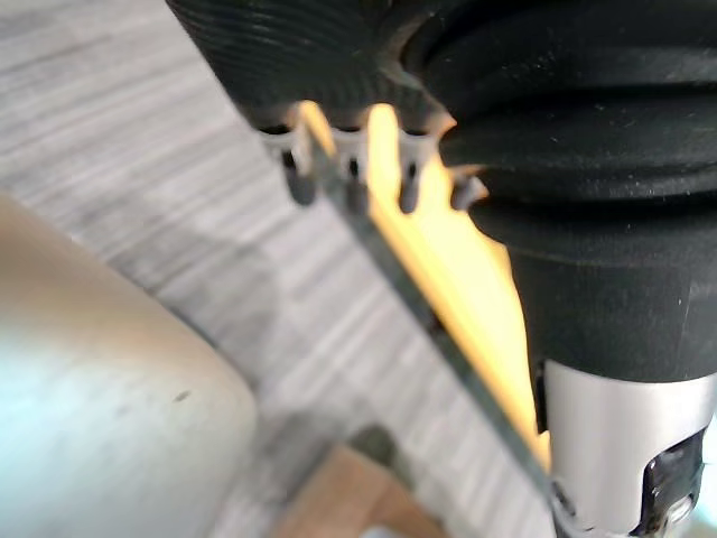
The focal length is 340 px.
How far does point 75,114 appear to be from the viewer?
49.8 cm

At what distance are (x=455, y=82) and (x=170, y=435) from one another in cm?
13.5

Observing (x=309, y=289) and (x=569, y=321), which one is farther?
(x=309, y=289)

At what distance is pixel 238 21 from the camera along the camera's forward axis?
0.071 m

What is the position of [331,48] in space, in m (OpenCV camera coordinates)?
(-0.008, -0.050, 0.073)

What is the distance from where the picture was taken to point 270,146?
11.5cm

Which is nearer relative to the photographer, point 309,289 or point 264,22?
point 264,22

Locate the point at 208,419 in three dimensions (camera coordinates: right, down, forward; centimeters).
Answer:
(-6.3, 5.5, 13.4)

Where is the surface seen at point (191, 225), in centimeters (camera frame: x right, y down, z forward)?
(-29.4, -9.0, 56.4)

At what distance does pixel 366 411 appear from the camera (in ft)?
2.311

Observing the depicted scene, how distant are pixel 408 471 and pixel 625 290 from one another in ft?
2.623

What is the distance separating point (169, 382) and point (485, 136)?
0.128m

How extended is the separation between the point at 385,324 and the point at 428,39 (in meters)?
0.704

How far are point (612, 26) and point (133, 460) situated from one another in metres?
0.152

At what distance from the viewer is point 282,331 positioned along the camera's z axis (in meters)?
0.626

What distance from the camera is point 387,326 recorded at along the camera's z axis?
29.58 inches

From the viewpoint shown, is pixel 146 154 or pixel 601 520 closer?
pixel 601 520

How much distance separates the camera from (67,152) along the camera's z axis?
487mm

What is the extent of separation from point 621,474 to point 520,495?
106.6 cm

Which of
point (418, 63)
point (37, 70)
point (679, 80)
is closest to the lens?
point (679, 80)

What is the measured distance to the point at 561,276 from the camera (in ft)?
0.226

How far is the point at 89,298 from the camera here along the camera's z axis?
0.124m

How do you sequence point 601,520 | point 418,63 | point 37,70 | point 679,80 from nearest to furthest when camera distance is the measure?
point 679,80, point 418,63, point 601,520, point 37,70
